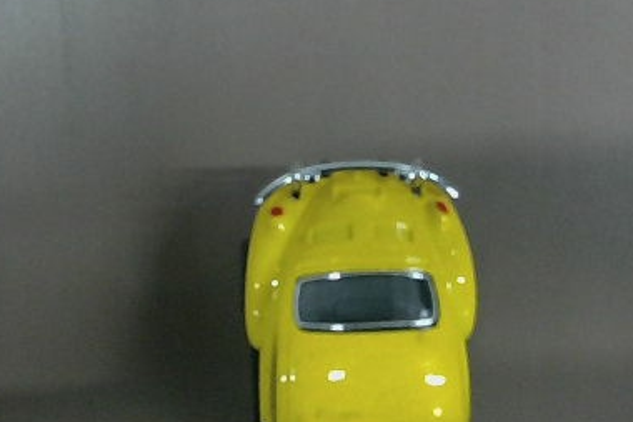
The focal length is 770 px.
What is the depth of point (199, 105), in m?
0.185
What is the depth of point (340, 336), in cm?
14.2
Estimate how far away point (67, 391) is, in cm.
20.0
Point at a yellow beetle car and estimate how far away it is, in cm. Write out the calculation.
Location: (358, 259)
Opposite edges: (259, 381), (468, 381)
Span in the image = 468 − 259 = 209 px
True span ≈ 4.0 cm
Depth = focal length × true span / span in the image = 770 × 4.0 / 209 = 14.7 cm
